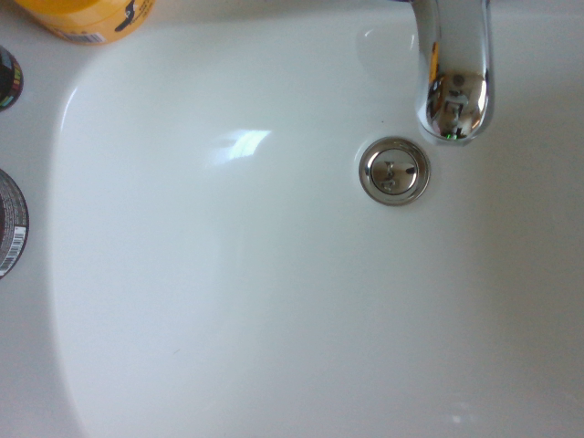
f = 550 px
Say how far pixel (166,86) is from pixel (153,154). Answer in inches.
1.7 in
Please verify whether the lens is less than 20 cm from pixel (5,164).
No
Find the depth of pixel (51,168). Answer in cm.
34.7 cm
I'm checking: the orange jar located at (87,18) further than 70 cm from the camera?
No
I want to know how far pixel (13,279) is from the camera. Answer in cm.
33.4 cm
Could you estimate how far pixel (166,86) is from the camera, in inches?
13.7 in
